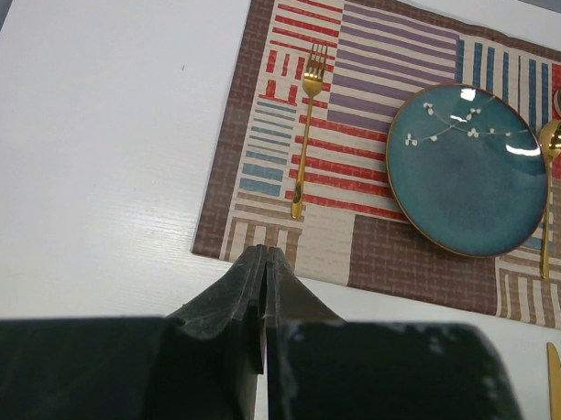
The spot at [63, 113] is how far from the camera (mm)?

378mm

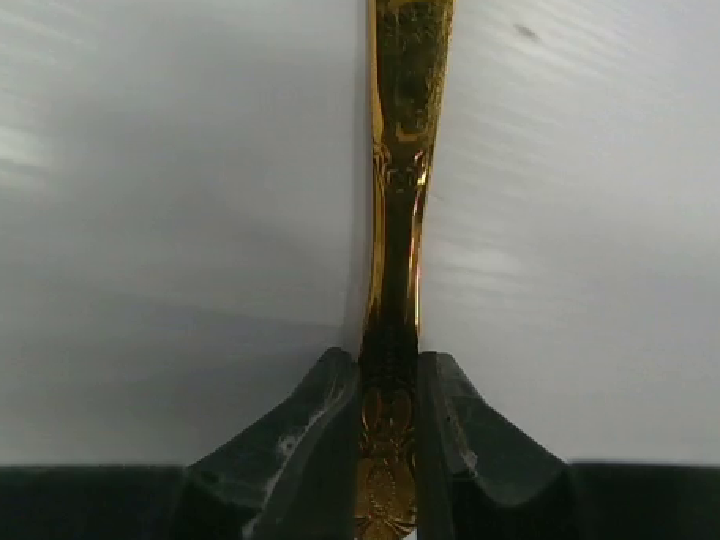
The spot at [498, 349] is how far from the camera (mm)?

155mm

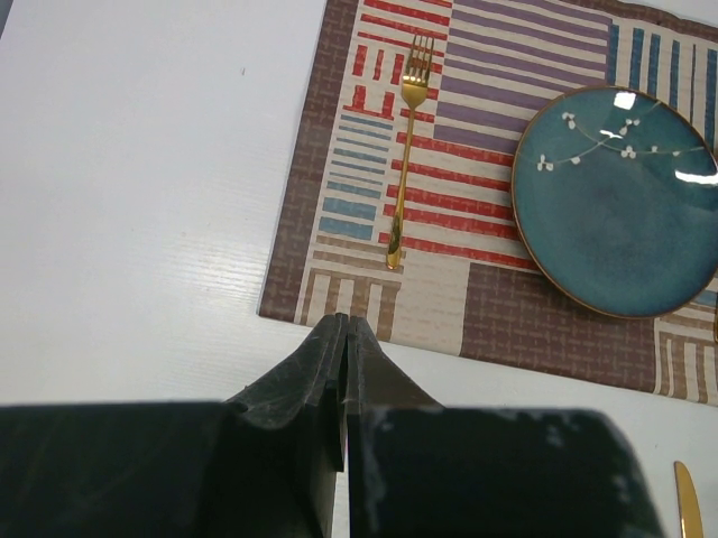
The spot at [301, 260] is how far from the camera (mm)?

364mm

